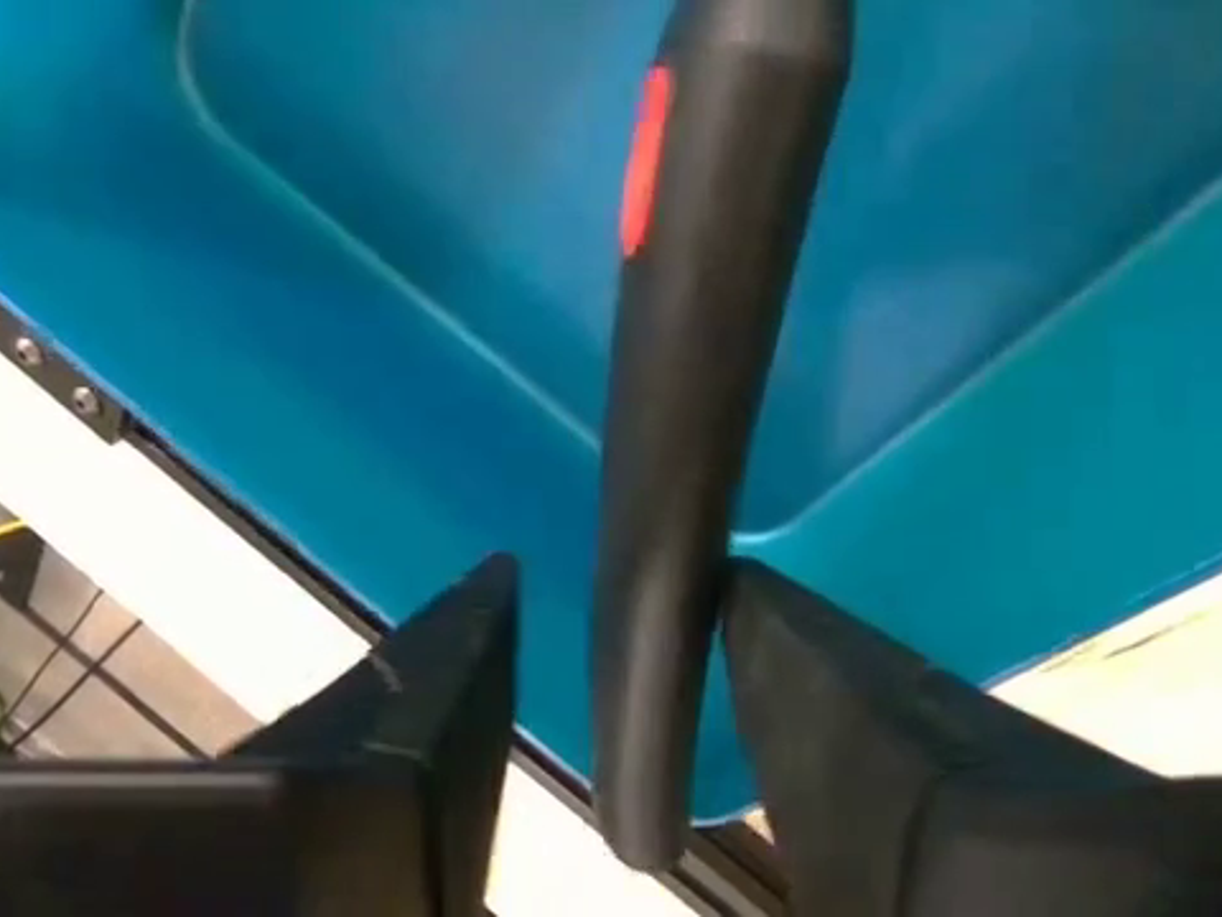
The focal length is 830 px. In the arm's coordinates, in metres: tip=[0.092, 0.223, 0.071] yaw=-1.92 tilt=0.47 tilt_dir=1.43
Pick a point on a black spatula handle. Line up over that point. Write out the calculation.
Black spatula handle: at (683, 459)
Going straight down, the gripper lands at: (624, 609)
Error right in the image ~ 0.008 m
Error up in the image ~ 0.025 m
Image right, in the arm's axes = (cos(yaw), sin(yaw)) = (cos(-1.92), sin(-1.92)) = (-0.342, -0.940)
Image up, in the arm's axes = (-sin(yaw), cos(yaw)) = (0.940, -0.342)
Move = error right * image right + error up * image up = 0.008 * (-0.342, -0.940) + 0.025 * (0.940, -0.342) = (0.021, -0.016) m
Target = tip + move = (0.092, 0.223) + (0.021, -0.016) = (0.113, 0.207) m
Length of the move = sqrt(0.021**2 + (-0.016)**2) = 0.026 m
Lined up before the move (within 0.02 m)? 0.026 >= 0.02, so no
